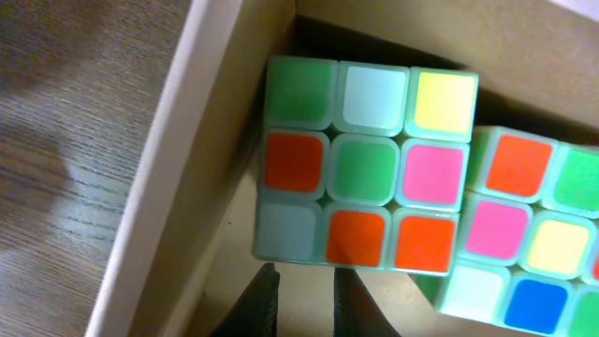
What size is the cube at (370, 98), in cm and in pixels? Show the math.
True size ≈ 1.8 cm
Endpoints: (367, 133), (374, 65)
Size in pixels = √((374 - 367)² + (133 - 65)²) = 68 px
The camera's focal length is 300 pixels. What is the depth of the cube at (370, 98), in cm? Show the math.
Depth = focal length · true size / size in pixels = 300 · 1.8 / 68 = 7.9 cm
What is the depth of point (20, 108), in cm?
14.0
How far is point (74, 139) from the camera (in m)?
0.142
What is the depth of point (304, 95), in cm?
8.1
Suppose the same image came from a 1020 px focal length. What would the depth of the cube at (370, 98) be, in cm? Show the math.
Depth = focal length · true size / size in pixels = 1020 · 1.8 / 68 = 27.0 cm
